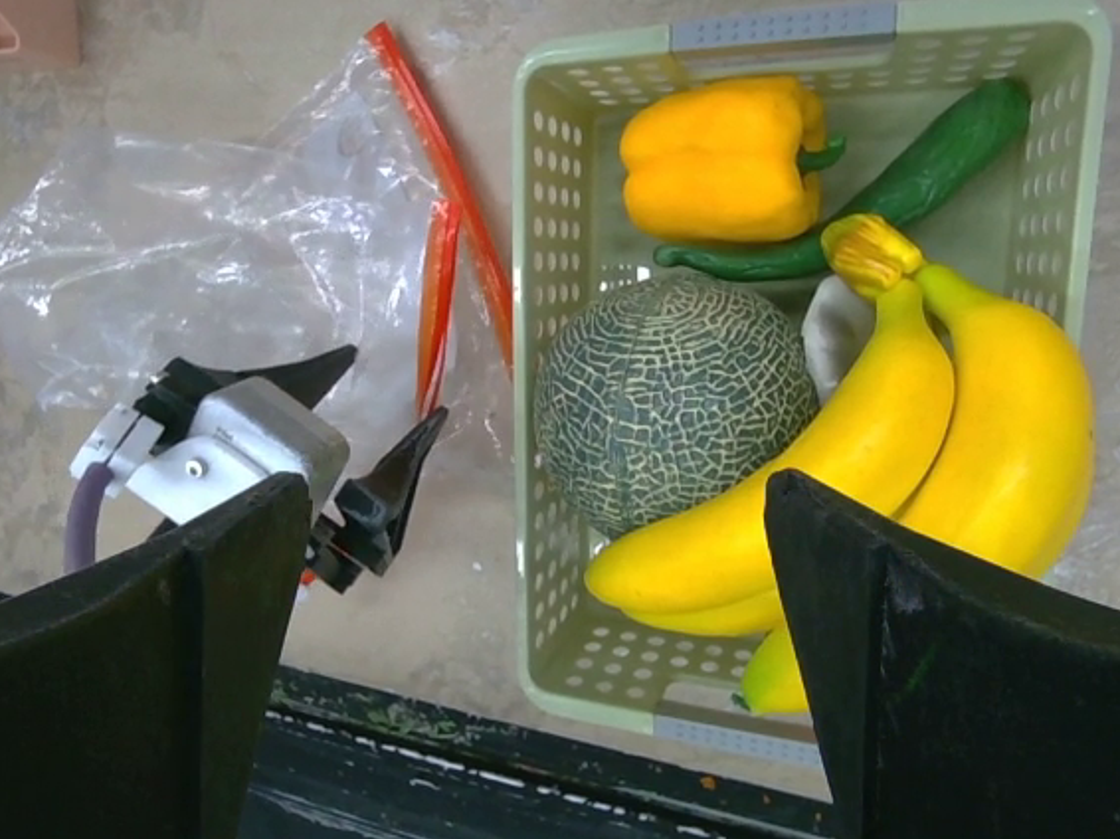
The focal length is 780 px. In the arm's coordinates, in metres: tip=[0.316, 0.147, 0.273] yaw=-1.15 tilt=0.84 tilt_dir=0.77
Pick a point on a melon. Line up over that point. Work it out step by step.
Melon: at (673, 382)
Spot straight below the gripper: (677, 401)
Error right in the image: about -0.001 m
Error up in the image: about 0.007 m
Image right, in the arm's axes = (cos(yaw), sin(yaw)) = (cos(-1.15), sin(-1.15)) = (0.408, -0.913)
Image up, in the arm's axes = (-sin(yaw), cos(yaw)) = (0.913, 0.408)
Move = error right * image right + error up * image up = -0.001 * (0.408, -0.913) + 0.007 * (0.913, 0.408) = (0.006, 0.004) m
Target = tip + move = (0.316, 0.147) + (0.006, 0.004) = (0.322, 0.151) m
Distance to move = sqrt(0.006^2 + 0.004^2) = 0.007 m
Lined up to begin with (within 0.02 m)? 0.007 < 0.02, so yes
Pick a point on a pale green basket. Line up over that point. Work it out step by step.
Pale green basket: at (889, 64)
Spot straight below the gripper: (677, 401)
Error right in the image: about 0.069 m
Error up in the image: about 0.127 m
Image right, in the arm's axes = (cos(yaw), sin(yaw)) = (cos(-1.15), sin(-1.15)) = (0.408, -0.913)
Image up, in the arm's axes = (-sin(yaw), cos(yaw)) = (0.913, 0.408)
Move = error right * image right + error up * image up = 0.069 * (0.408, -0.913) + 0.127 * (0.913, 0.408) = (0.144, -0.011) m
Target = tip + move = (0.316, 0.147) + (0.144, -0.011) = (0.460, 0.136) m
Distance to move = sqrt(0.144^2 + (-0.011)^2) = 0.144 m
Lined up to begin with (within 0.02 m)? 0.144 >= 0.02, so no
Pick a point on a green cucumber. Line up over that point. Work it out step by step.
Green cucumber: at (986, 119)
Spot straight below the gripper: (677, 401)
Error right in the image: about 0.106 m
Error up in the image: about 0.107 m
Image right, in the arm's axes = (cos(yaw), sin(yaw)) = (cos(-1.15), sin(-1.15)) = (0.408, -0.913)
Image up, in the arm's axes = (-sin(yaw), cos(yaw)) = (0.913, 0.408)
Move = error right * image right + error up * image up = 0.106 * (0.408, -0.913) + 0.107 * (0.913, 0.408) = (0.141, -0.053) m
Target = tip + move = (0.316, 0.147) + (0.141, -0.053) = (0.457, 0.094) m
Distance to move = sqrt(0.141^2 + (-0.053)^2) = 0.151 m
Lined up to begin with (within 0.02 m)? 0.151 >= 0.02, so no
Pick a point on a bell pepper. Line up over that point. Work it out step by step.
Bell pepper: at (721, 155)
Spot straight below the gripper: (677, 401)
Error right in the image: about 0.007 m
Error up in the image: about 0.093 m
Image right, in the arm's axes = (cos(yaw), sin(yaw)) = (cos(-1.15), sin(-1.15)) = (0.408, -0.913)
Image up, in the arm's axes = (-sin(yaw), cos(yaw)) = (0.913, 0.408)
Move = error right * image right + error up * image up = 0.007 * (0.408, -0.913) + 0.093 * (0.913, 0.408) = (0.088, 0.032) m
Target = tip + move = (0.316, 0.147) + (0.088, 0.032) = (0.404, 0.179) m
Distance to move = sqrt(0.088^2 + 0.032^2) = 0.094 m
Lined up to begin with (within 0.02 m)? 0.094 >= 0.02, so no
